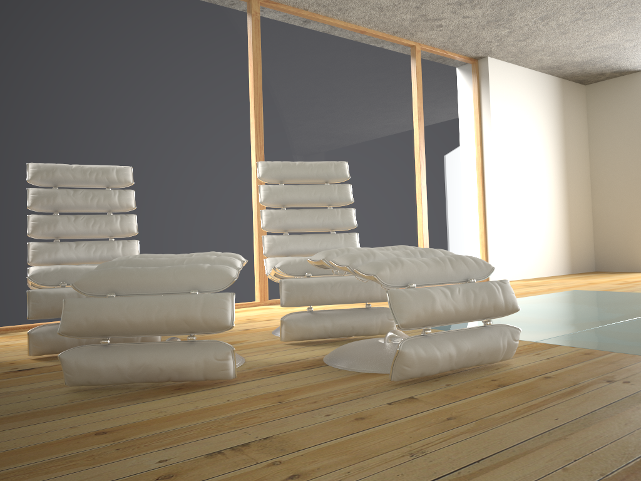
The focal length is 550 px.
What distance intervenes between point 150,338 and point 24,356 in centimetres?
54

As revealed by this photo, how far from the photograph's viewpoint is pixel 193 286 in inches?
75.5

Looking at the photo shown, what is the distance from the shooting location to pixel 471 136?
604 centimetres

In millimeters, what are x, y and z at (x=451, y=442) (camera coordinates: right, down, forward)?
(291, 485, 1232)

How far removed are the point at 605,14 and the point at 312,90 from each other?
275cm

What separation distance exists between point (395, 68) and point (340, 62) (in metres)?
0.70

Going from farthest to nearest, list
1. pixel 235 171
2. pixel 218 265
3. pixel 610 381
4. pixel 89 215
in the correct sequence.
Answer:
pixel 235 171 > pixel 89 215 > pixel 218 265 > pixel 610 381

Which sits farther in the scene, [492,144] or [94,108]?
[492,144]

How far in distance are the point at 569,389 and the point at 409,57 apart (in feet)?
14.5

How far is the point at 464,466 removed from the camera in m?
1.10

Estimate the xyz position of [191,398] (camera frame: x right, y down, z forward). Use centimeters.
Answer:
(-39, 53, 168)

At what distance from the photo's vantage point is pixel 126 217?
318 cm

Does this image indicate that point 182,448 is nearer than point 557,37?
Yes

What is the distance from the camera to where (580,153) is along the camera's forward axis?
7154 millimetres

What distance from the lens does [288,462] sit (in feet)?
3.77

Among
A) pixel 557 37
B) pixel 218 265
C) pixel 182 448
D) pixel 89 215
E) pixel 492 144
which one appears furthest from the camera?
pixel 492 144

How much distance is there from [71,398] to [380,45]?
14.4 feet

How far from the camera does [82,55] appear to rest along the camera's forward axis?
360 cm

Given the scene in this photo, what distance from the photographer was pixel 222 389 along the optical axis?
1764 mm

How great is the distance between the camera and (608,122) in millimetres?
7093

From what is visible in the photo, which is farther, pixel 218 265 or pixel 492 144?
pixel 492 144

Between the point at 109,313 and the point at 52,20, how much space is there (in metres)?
2.54

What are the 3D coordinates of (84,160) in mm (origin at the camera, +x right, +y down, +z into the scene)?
(-1520, -407, 3579)
